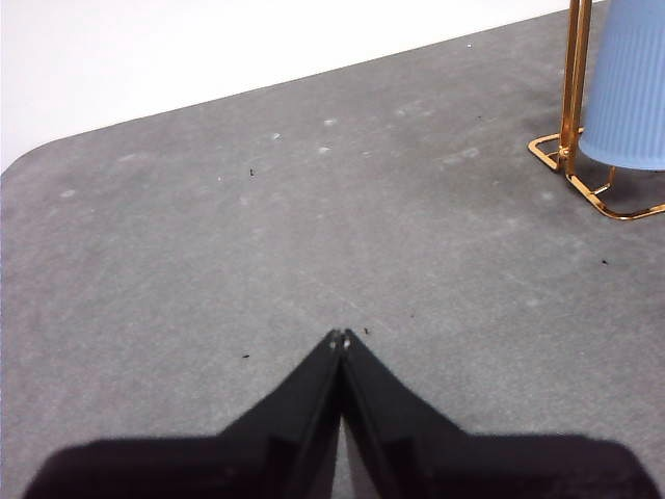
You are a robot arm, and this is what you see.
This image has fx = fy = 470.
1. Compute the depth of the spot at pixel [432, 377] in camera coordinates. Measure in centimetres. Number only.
24
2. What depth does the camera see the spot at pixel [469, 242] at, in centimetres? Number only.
32
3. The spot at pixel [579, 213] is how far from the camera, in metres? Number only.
0.32
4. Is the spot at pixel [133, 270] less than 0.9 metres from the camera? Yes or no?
yes
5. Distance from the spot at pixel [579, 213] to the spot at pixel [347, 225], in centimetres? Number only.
16
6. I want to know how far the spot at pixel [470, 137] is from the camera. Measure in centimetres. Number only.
43
